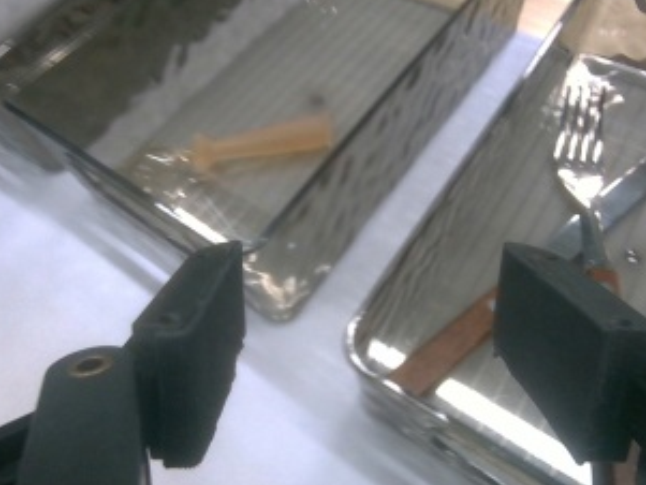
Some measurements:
Between the knife at pixel column 614, row 204 and pixel column 189, row 363, the one closer to the camera is pixel column 189, row 363.
Between pixel column 258, row 164 and pixel column 503, row 106, the one closer to the camera is pixel column 503, row 106.
The camera sees the fork at pixel column 578, row 147 at a depth of 25.7 cm.
A straight line from the fork at pixel column 578, row 147 to the knife at pixel column 614, row 204 would be 4.0 cm long.
